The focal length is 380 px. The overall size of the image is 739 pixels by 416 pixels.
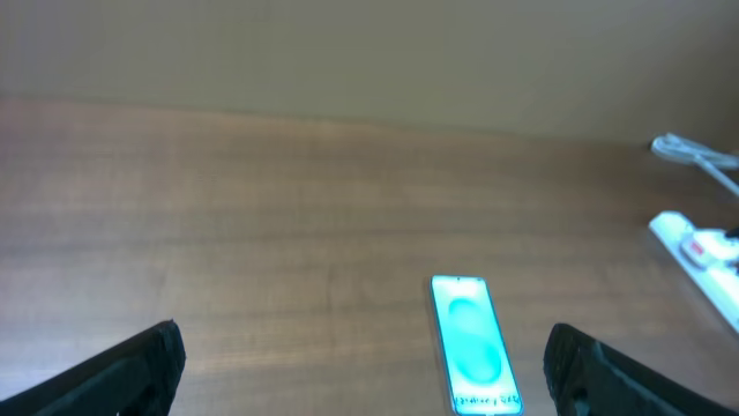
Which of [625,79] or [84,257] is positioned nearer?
[84,257]

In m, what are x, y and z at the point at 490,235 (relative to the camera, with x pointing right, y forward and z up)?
(0.162, 0.507, -0.035)

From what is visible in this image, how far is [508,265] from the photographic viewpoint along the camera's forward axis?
0.476 metres

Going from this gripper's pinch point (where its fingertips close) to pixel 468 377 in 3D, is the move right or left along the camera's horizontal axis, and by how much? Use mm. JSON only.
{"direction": "right", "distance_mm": 96}

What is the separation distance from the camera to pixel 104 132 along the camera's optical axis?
49.0cm

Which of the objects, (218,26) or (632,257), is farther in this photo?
(632,257)

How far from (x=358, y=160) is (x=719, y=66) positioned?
2.202 ft

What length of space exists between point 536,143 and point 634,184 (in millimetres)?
188

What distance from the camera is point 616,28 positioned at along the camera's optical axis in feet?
1.864

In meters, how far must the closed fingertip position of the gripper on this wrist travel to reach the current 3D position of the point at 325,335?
0.287

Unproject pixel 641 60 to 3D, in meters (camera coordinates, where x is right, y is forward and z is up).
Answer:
(0.454, 0.620, 0.249)

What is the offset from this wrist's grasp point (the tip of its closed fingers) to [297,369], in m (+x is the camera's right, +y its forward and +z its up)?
(-0.065, 0.242, -0.111)

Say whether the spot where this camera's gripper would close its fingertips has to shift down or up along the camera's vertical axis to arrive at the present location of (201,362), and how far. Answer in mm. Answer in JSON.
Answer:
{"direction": "down", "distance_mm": 100}

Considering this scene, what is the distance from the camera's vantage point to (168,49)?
48.3 cm

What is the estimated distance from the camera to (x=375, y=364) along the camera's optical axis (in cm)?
35.6

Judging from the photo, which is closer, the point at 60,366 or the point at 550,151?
the point at 60,366

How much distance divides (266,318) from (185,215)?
0.528ft

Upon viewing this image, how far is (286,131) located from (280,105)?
4.1 centimetres

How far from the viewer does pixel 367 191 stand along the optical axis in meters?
0.516

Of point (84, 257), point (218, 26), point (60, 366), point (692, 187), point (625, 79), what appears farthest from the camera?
point (692, 187)

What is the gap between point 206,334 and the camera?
0.341 m

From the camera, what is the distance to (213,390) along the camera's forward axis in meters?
0.312

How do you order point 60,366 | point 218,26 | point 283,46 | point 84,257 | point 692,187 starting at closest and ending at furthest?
1. point 60,366
2. point 84,257
3. point 218,26
4. point 283,46
5. point 692,187

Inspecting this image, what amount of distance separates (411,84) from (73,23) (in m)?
0.443

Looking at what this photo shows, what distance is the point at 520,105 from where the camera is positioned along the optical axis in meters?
0.649

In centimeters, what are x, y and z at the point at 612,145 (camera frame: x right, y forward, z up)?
(49.6, 76.0, 13.1)

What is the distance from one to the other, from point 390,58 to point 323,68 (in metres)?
0.098
